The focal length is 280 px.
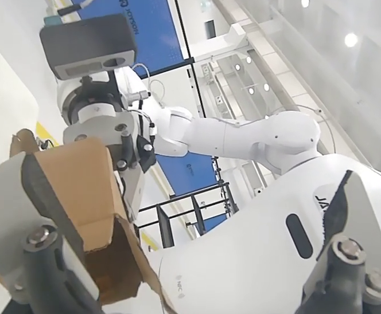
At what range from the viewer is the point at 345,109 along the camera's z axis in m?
4.815

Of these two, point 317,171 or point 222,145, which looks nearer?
point 317,171

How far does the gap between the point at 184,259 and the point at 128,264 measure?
0.326m

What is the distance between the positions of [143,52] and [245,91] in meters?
3.609

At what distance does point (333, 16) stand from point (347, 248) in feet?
18.037

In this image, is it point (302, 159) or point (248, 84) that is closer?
point (302, 159)

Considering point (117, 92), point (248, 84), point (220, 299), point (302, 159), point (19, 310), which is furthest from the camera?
point (248, 84)

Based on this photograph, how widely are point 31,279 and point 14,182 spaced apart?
0.036 m

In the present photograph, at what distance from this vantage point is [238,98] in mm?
6266

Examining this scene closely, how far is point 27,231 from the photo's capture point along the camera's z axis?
81mm

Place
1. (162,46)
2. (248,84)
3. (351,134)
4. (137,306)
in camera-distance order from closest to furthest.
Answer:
(137,306) < (162,46) < (351,134) < (248,84)

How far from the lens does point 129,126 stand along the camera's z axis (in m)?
0.273

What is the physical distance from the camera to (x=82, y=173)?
20.1 centimetres

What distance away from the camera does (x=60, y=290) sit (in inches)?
2.66

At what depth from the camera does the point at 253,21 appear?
6.230 metres

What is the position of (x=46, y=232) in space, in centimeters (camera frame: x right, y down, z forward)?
(-4.1, 2.1, 7.8)

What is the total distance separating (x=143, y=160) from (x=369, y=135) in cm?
531.4

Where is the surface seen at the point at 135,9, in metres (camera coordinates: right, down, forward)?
(-0.570, -1.521, 2.820)

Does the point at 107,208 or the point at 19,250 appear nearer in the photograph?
the point at 19,250

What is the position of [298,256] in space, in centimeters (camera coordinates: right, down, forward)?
(15.8, 14.5, 39.2)

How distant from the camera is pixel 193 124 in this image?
0.582 m

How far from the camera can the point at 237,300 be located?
1.409 ft

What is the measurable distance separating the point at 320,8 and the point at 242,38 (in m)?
1.892
